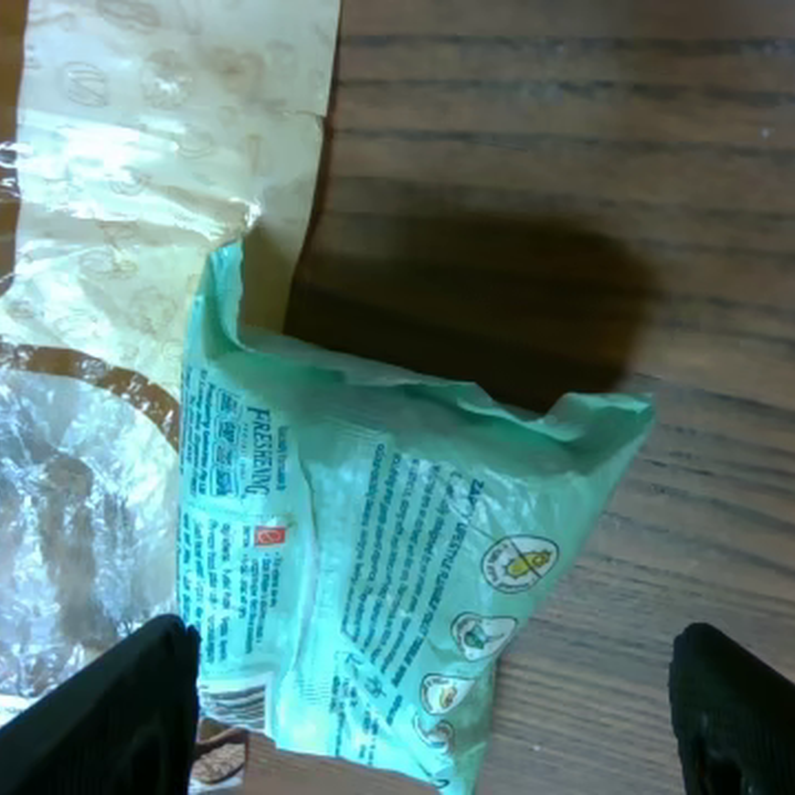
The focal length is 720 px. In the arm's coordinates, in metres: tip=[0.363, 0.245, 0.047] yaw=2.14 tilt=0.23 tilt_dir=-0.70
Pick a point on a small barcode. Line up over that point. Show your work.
Small barcode: pixel (232, 707)
Where the gripper would land: (472, 579)
Error right in the image: about -0.045 m
Error up in the image: about -0.040 m
Image right, in the arm's axes = (cos(yaw), sin(yaw)) = (cos(2.14), sin(2.14)) = (-0.539, 0.842)
Image up, in the arm's axes = (-sin(yaw), cos(yaw)) = (-0.842, -0.539)
Move = error right * image right + error up * image up = -0.045 * (-0.539, 0.842) + (-0.040) * (-0.842, -0.539) = (0.058, -0.016) m
Goal = tip + move = (0.363, 0.245) + (0.058, -0.016) = (0.421, 0.229) m
Length of the move = sqrt(0.058^2 + (-0.016)^2) = 0.060 m
Lined up before the move (within 0.02 m)? 0.060 >= 0.02, so no
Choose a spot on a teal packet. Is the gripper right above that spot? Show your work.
Teal packet: pixel (396, 504)
Where the gripper would land: (472, 579)
Error right in the image: about -0.011 m
Error up in the image: about 0.013 m
Image right, in the arm's axes = (cos(yaw), sin(yaw)) = (cos(2.14), sin(2.14)) = (-0.539, 0.842)
Image up, in the arm's axes = (-sin(yaw), cos(yaw)) = (-0.842, -0.539)
Move = error right * image right + error up * image up = -0.011 * (-0.539, 0.842) + 0.013 * (-0.842, -0.539) = (-0.005, -0.016) m
Goal = tip + move = (0.363, 0.245) + (-0.005, -0.016) = (0.358, 0.229) m
Length of the move = sqrt((-0.005)^2 + (-0.016)^2) = 0.017 m
Lined up (within 0.02 m)? 0.017 < 0.02, so yes
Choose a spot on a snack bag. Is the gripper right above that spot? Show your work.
Snack bag: pixel (18, 151)
Where the gripper would land: (472, 579)
Error right in the image: about -0.075 m
Error up in the image: about 0.057 m
Image right, in the arm's axes = (cos(yaw), sin(yaw)) = (cos(2.14), sin(2.14)) = (-0.539, 0.842)
Image up, in the arm's axes = (-sin(yaw), cos(yaw)) = (-0.842, -0.539)
Move = error right * image right + error up * image up = -0.075 * (-0.539, 0.842) + 0.057 * (-0.842, -0.539) = (-0.008, -0.094) m
Goal = tip + move = (0.363, 0.245) + (-0.008, -0.094) = (0.355, 0.151) m
Length of the move = sqrt((-0.008)^2 + (-0.094)^2) = 0.094 m
Lined up (within 0.02 m)? 0.094 >= 0.02, so no
